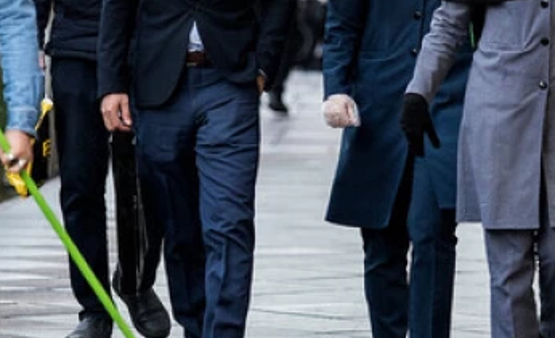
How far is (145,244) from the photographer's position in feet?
63.5

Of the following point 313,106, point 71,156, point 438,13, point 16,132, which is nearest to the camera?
point 16,132

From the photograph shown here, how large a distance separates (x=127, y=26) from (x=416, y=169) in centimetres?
108

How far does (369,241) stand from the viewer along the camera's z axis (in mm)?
17606

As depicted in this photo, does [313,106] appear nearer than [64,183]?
No

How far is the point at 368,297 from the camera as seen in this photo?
17609mm

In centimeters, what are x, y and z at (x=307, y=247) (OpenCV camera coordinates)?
(15, 40, 2725)

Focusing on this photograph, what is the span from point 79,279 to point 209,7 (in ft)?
9.56

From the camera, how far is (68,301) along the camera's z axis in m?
22.3

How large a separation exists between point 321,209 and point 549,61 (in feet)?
49.7

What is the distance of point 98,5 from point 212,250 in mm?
2401

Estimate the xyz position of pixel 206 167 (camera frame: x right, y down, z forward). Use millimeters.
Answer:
(-231, -5, 17125)

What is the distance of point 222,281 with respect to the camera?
1679 centimetres

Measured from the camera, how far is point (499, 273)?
53.4ft

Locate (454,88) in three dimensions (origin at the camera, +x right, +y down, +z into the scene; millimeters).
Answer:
(577, -261, 17244)

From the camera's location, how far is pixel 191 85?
17.2 meters

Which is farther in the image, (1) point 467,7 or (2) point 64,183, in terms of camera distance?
(2) point 64,183

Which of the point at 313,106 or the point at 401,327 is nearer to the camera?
the point at 401,327

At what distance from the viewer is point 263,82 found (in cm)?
1720

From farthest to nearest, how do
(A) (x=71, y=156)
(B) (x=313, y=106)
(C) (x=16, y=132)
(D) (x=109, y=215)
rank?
(B) (x=313, y=106)
(D) (x=109, y=215)
(A) (x=71, y=156)
(C) (x=16, y=132)

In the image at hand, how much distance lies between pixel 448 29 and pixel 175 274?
1.66m

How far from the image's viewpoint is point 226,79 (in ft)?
56.2

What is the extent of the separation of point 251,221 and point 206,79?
1.67 feet
